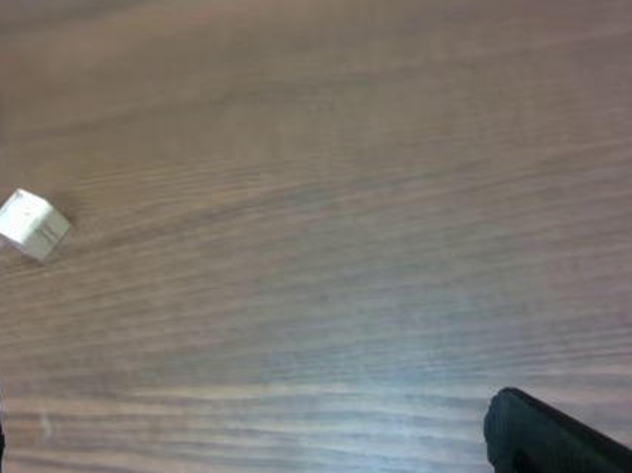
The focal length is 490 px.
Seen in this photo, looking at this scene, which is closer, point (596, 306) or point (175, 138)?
point (596, 306)

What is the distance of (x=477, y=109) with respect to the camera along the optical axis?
0.313 meters

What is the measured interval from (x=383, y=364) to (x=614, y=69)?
0.763ft

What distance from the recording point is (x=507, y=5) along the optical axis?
36.0cm

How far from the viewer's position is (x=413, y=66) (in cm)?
34.1

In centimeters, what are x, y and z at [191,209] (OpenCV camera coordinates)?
(-8.0, -1.7, 30.3)

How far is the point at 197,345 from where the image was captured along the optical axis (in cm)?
25.5

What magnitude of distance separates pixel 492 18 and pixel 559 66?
0.208 feet

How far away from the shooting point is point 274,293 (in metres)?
0.264

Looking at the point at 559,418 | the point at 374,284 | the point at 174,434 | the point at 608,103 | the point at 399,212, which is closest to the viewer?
the point at 559,418

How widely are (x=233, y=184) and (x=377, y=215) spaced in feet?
0.308

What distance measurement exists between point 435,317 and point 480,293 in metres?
0.025

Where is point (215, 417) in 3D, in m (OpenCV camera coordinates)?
(-0.049, 0.089, 0.234)

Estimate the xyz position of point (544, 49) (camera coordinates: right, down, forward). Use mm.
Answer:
(146, -121, 331)

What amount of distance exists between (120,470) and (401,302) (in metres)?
0.162

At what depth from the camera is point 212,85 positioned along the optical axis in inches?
14.33

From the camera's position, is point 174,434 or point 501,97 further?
point 501,97

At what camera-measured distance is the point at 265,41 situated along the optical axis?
38.3cm

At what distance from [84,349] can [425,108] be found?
255 millimetres

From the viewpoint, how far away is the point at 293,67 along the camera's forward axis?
0.360 m

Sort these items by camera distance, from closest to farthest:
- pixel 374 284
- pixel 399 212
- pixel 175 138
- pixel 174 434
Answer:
pixel 174 434
pixel 374 284
pixel 399 212
pixel 175 138

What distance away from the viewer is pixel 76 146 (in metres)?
0.351
